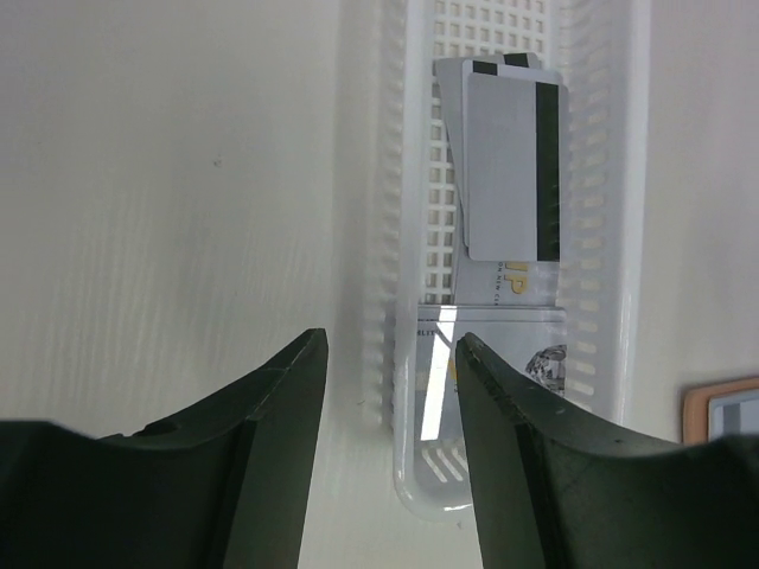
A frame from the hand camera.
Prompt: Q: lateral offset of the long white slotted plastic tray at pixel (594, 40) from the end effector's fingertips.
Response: 4.0 inches to the right

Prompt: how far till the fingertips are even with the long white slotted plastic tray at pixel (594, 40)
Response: around 6.3 inches

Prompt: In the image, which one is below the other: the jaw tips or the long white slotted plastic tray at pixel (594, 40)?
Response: the jaw tips

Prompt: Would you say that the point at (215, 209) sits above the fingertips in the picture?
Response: yes

